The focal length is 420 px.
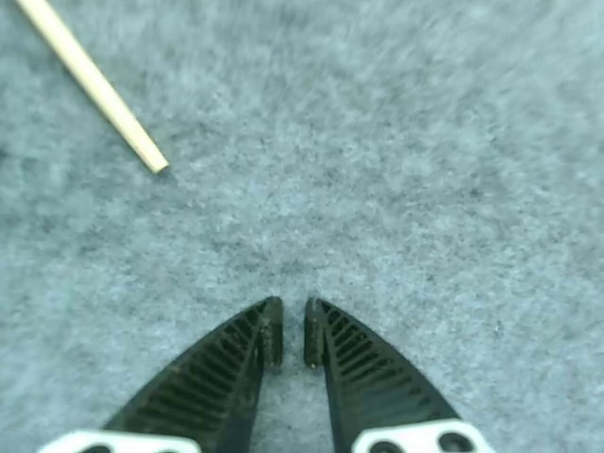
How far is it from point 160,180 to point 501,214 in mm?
96

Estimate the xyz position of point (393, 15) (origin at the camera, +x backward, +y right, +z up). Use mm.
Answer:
(-114, 22, 56)

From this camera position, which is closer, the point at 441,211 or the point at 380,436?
the point at 380,436

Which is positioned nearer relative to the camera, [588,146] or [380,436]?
[380,436]

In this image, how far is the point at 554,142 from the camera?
124mm

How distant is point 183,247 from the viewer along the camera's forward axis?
0.115 metres

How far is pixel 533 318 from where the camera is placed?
131mm

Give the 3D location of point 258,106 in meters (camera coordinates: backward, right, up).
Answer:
(-0.112, -0.014, 0.032)

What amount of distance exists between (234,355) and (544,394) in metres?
0.101

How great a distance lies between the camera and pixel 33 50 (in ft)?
0.341

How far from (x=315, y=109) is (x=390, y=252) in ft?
0.148

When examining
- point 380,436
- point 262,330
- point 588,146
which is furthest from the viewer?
point 588,146

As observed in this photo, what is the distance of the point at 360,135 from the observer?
11.7 cm

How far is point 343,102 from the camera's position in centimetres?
11.5

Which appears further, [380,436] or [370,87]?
[370,87]

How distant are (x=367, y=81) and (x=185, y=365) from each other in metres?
0.084

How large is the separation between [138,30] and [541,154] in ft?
0.376

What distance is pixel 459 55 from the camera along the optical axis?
0.117 metres

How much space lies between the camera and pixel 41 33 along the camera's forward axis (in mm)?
103

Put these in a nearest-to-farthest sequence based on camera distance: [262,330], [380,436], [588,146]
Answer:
[380,436] < [262,330] < [588,146]

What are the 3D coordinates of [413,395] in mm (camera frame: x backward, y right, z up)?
(-86, 21, -34)

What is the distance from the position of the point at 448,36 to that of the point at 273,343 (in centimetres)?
9.4

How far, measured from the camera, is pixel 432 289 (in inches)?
4.94
